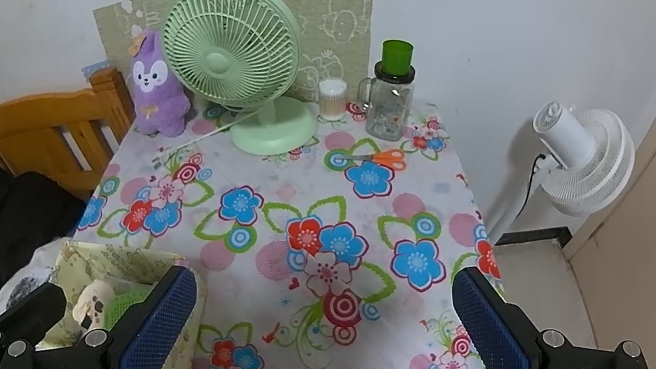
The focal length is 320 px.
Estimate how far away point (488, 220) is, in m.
1.07
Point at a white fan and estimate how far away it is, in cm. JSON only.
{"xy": [587, 167], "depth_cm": 55.8}
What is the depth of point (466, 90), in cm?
68.9
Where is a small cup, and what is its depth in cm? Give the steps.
Position in the image: (330, 90)
Endpoints: (332, 78), (332, 120)
Size in the image = 120 − 78 = 42 px
Actual size ≈ 8.6 cm
Depth = focal length × actual size ÷ size in the image = 320 × 8.6 ÷ 42 = 65.5 cm
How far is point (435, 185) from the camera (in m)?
0.53
